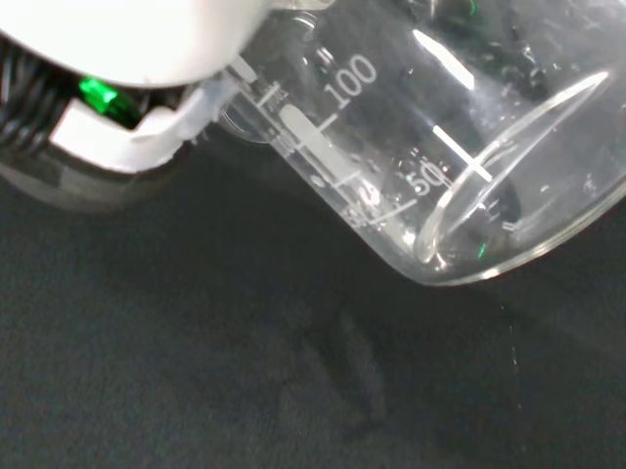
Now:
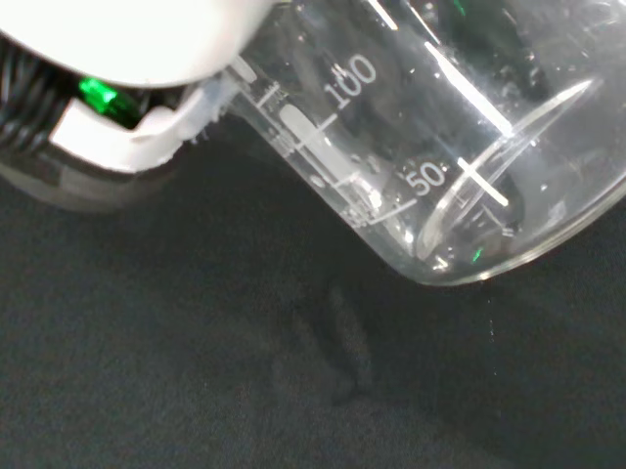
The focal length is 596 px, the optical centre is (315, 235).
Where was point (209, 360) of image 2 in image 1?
[215, 390]
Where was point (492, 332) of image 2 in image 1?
[515, 361]
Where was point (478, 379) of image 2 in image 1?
[501, 412]
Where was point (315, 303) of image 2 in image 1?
[325, 330]
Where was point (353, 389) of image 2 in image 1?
[366, 422]
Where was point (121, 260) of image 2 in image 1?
[128, 286]
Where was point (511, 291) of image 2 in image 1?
[534, 316]
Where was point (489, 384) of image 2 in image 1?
[513, 417]
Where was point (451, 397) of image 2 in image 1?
[471, 431]
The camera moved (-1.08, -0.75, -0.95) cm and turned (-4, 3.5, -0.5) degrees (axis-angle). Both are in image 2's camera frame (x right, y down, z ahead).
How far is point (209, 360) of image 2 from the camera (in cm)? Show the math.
In image 1: (215, 390)
Lens distortion: small
Corrected for the turn = (215, 390) rotated by (4, -3.5, 0.5) degrees = (178, 347)
Disparity in x = 178 − 209 = -31 px
Pixels from centre = 178 − 315 = -137 px
Depth = (focal length × move right − pixels from centre × move ahead) / disparity = (596 × (-1.08) − (-137) × (-0.95)) / (-31) = (-643.68 − 130.15) / (-31) = -773.83 / (-31) = 25.0 cm
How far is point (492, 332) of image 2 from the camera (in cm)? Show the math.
In image 1: (515, 361)
Lens distortion: small
Corrected for the turn = (515, 361) rotated by (4, -3.5, 0.5) degrees = (472, 318)
Disparity in x = 472 − 492 = -20 px
Pixels from centre = 472 − 315 = 157 px
Depth = (focal length × move right − pixels from centre × move ahead) / disparity = (596 × (-1.08) − 157 × (-0.95)) / (-20) = (-643.68 − (-149.15)) / (-20) = -494.53 / (-20) = 24.7 cm
